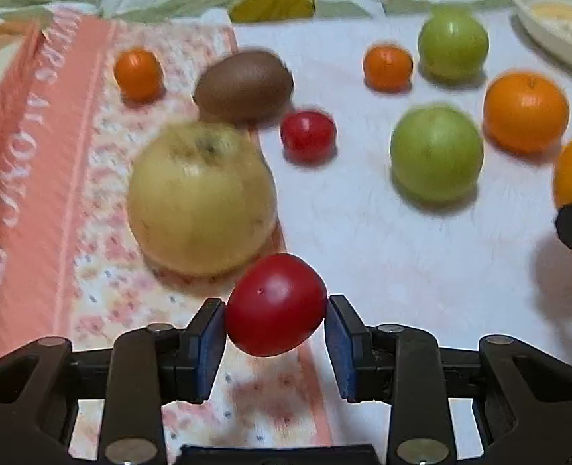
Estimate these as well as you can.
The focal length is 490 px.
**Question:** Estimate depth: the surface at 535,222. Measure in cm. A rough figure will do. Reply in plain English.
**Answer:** It's about 26 centimetres away.

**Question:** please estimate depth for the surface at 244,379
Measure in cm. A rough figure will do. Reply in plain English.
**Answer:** Close to 20 centimetres.

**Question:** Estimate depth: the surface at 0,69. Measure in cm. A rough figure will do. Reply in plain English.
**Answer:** It's 65 centimetres away.

